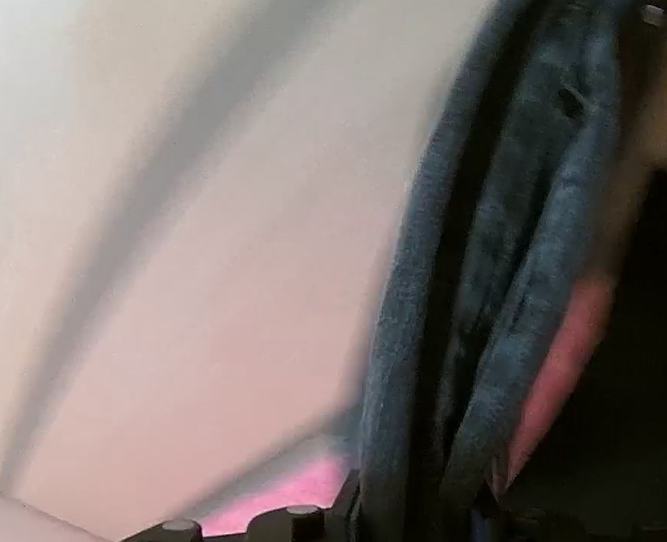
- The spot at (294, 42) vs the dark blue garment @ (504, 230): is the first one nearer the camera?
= no
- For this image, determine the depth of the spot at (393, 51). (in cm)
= 36.8
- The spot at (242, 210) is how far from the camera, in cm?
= 46.4
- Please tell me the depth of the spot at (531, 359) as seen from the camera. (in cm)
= 11.0
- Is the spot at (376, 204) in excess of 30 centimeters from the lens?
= yes
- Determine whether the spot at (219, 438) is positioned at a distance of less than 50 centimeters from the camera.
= no
